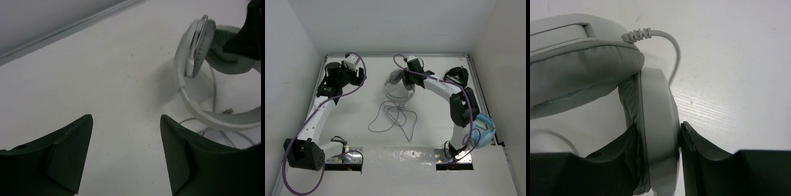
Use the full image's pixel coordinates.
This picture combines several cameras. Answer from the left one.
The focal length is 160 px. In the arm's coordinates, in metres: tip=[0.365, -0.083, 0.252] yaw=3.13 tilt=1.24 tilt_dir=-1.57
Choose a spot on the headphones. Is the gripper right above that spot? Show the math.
Headphones: at (195, 53)
Going straight down, the gripper lands at: (132, 143)
Offset right in the picture ≈ 0.114 m
Offset up in the picture ≈ 0.136 m
Picture right, in the arm's axes = (cos(yaw), sin(yaw)) = (cos(3.13), sin(3.13)) = (-1.000, 0.012)
Picture up, in the arm's axes = (-sin(yaw), cos(yaw)) = (-0.012, -1.000)
Move = offset right × picture right + offset up × picture up = 0.114 × (-1.000, 0.012) + 0.136 × (-0.012, -1.000) = (-0.116, -0.135) m
Target = tip + move = (0.365, -0.083) + (-0.116, -0.135) = (0.249, -0.218) m
Length of the move = √((-0.116)² + (-0.135)²) = 0.178 m
Lined up (within 0.02 m)? 0.178 ≥ 0.02, so no
